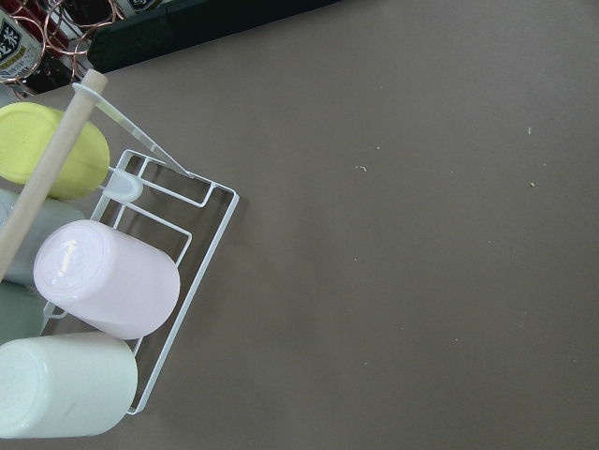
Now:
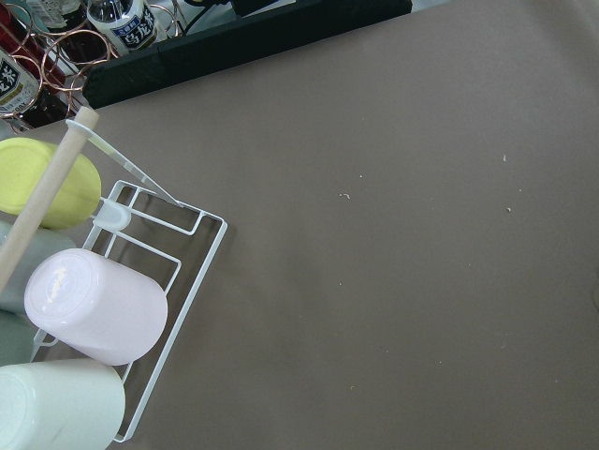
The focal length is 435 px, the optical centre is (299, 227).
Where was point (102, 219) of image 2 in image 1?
[111, 190]
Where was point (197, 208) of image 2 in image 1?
[208, 179]
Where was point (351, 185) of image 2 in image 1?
[367, 156]
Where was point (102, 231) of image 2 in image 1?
[110, 201]
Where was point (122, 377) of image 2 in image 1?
[133, 350]
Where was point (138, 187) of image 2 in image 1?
[147, 157]
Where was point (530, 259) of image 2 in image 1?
[552, 236]
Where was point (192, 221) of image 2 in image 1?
[203, 193]
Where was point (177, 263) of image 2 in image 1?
[188, 236]
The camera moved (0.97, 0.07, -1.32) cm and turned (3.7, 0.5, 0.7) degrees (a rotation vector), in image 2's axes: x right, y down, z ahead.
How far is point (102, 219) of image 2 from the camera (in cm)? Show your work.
Same point in image 1: (111, 190)
Lens distortion: small
Without the rotation = (111, 190) rotated by (-3.7, -0.5, -0.7) degrees = (107, 220)
Disparity in x = 107 - 102 = 5 px, too small to triangulate
Estimated depth ~ 30.0 cm
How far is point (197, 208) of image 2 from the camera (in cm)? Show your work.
Same point in image 1: (208, 179)
Lens distortion: small
Without the rotation = (208, 179) rotated by (-3.7, -0.5, -0.7) degrees = (204, 208)
Disparity in x = 204 - 197 = 7 px, too small to triangulate
Estimated depth ~ 45.5 cm
